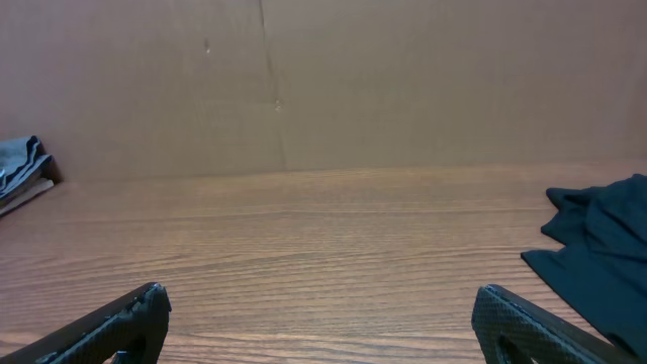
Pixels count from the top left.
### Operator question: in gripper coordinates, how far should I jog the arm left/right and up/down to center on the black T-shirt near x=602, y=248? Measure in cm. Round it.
right: 30 centimeters, down: 14 centimeters

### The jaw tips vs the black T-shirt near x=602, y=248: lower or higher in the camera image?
lower

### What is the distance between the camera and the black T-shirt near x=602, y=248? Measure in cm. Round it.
35 centimeters

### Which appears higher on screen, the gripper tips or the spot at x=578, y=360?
the gripper tips

